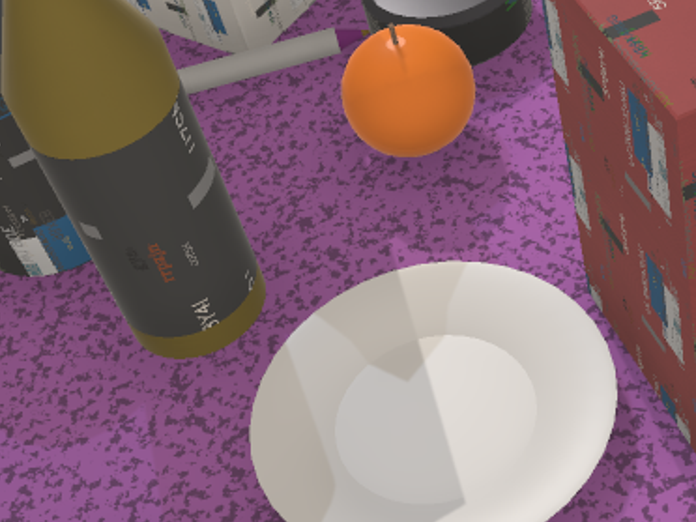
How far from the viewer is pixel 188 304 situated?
562mm

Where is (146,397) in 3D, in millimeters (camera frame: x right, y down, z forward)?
(-85, 58, 577)

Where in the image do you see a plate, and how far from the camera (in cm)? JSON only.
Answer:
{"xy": [433, 414], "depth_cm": 53.0}

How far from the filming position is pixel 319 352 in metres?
0.56

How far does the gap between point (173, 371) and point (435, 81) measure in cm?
17.1

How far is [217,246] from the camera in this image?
1.819ft

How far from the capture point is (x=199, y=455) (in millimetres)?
549

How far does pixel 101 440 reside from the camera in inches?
22.31

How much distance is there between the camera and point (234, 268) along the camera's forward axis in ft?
1.87

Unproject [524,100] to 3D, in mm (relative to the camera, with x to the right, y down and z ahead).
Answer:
(86, -78, 648)

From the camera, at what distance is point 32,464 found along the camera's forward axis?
1.859 feet

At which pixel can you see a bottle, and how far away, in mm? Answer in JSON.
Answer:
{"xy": [118, 141], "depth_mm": 498}

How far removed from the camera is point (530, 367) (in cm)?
53.2
